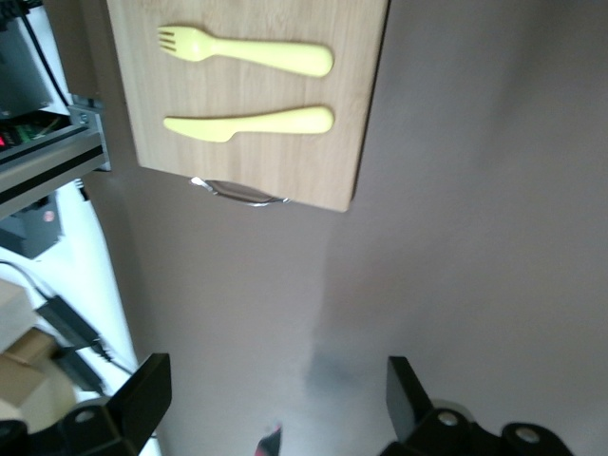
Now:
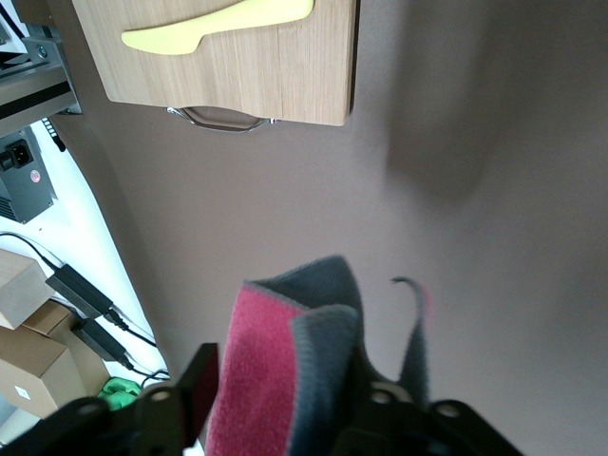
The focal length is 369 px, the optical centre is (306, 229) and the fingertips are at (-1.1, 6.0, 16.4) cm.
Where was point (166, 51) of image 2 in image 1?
[201, 137]
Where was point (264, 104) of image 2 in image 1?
[281, 187]
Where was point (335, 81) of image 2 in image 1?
[343, 179]
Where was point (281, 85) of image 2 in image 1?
[298, 175]
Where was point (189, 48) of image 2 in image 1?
[222, 139]
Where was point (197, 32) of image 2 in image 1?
[231, 128]
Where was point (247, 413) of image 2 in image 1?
out of view
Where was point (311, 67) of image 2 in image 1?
[324, 166]
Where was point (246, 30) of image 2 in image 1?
[274, 134]
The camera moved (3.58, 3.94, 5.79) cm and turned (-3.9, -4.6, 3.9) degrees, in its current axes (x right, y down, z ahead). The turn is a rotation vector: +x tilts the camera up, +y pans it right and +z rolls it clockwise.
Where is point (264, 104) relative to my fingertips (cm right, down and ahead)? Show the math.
Match in image 1: (281, 187)
Lens distortion: small
Without the rotation = (281, 187) rotated by (3.9, 4.6, -3.9) degrees = (307, 162)
Parallax in y = 162 - 104 = 58 px
Pixels from centre = 162 - 229 = -67 px
Depth = (focal length × move down - pixels from centre × move ahead) / parallax = (369 × 3.94 - (-67) × 5.79) / 58 = (1453.86 - (-387.93)) / 58 = 1841.79 / 58 = 31.8 cm
Right of the camera = (x - centre x) × depth / focal length = (264 - 306) × 31.8 / 369 = -3.6 cm
Down from the camera = (y - centre y) × depth / focal length = (104 - 229) × 31.8 / 369 = -10.8 cm
From the fingertips = (right, down, depth) - fingertips = (-3.6, -10.8, 31.8) - (-1.1, 6.0, 16.4) = (-2.5, -16.8, 15.4) cm
Between the fingers? no
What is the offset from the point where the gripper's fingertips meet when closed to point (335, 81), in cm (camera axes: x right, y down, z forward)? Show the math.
Match in image 1: (343, 179)
Lens distortion: small
Without the rotation = (343, 179) rotated by (3.9, 4.6, -3.9) degrees = (369, 149)
Parallax in y = 149 - 81 = 68 px
Pixels from centre = 149 - 229 = -80 px
Depth = (focal length × move down - pixels from centre × move ahead) / parallax = (369 × 3.94 - (-80) × 5.79) / 68 = (1453.86 - (-463.2)) / 68 = 1917.06 / 68 = 28.2 cm
Right of the camera ≈ 2.3 cm
Down from the camera ≈ -11.4 cm
From the fingertips = (right, down, depth) - fingertips = (2.3, -11.4, 28.2) - (-1.1, 6.0, 16.4) = (3.4, -17.4, 11.8) cm
Between the fingers? no
